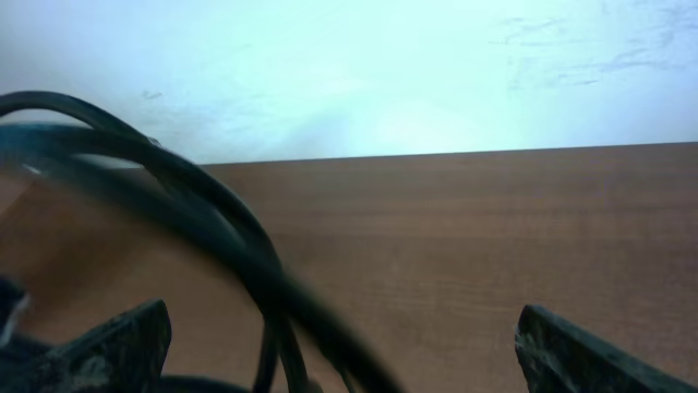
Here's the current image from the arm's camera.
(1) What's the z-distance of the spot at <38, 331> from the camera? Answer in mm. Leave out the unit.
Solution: 573
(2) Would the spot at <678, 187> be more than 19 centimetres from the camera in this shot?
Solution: yes
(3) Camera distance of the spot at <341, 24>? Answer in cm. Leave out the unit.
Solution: 41.5
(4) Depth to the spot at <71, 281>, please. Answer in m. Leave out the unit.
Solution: 0.622
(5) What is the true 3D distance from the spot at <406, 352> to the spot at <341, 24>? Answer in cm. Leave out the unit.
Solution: 38.7
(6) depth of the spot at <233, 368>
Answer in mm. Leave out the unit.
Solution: 448
